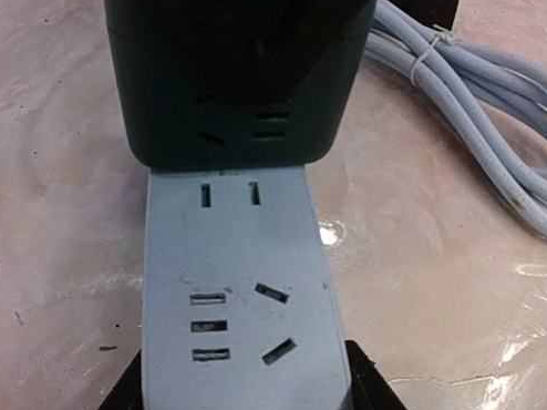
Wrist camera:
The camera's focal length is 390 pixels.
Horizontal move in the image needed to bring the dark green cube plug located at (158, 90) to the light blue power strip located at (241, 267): right.
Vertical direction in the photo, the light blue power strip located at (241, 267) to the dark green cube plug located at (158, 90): up.
